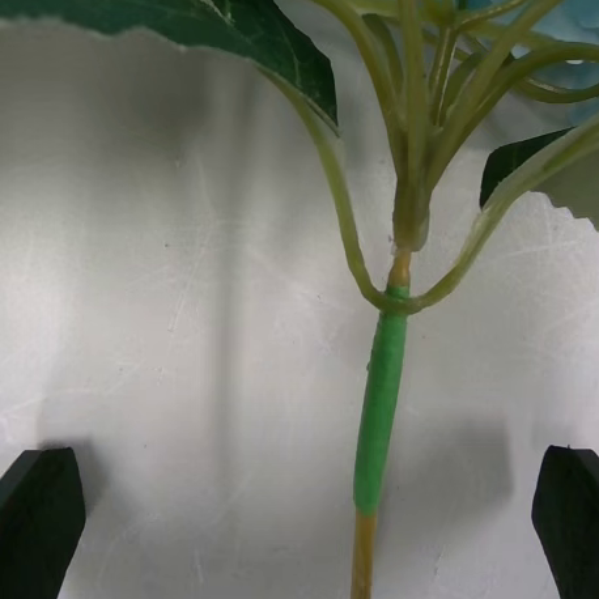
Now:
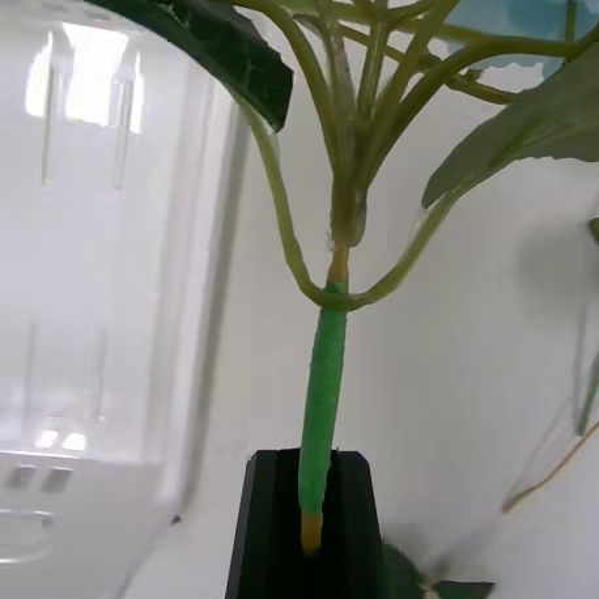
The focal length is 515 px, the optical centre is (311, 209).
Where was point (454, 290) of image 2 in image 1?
out of view
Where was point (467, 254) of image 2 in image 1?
out of view
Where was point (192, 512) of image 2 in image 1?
out of view
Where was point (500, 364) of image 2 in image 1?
out of view
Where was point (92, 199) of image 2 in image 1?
out of view
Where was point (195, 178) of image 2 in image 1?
out of view
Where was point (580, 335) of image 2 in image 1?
out of view
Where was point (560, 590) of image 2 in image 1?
out of view
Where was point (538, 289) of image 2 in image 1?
out of view
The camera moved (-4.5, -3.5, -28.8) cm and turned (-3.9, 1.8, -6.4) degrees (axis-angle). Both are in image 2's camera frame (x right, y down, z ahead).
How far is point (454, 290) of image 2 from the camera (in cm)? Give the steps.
In image 1: out of view, so can't triangulate
Depth ≈ 40.4 cm
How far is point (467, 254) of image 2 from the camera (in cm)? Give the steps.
In image 1: out of view, so can't triangulate
Depth ≈ 40.0 cm
